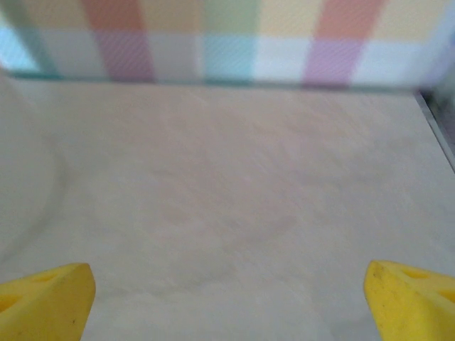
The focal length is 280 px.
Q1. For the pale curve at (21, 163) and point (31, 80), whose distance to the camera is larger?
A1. Point (31, 80)

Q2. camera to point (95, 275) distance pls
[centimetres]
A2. 30.2 centimetres

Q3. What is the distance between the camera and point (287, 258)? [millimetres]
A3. 318 millimetres

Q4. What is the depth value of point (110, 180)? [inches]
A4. 14.6 inches

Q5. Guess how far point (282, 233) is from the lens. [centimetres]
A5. 33.5 centimetres

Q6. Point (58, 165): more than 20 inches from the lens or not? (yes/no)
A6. No

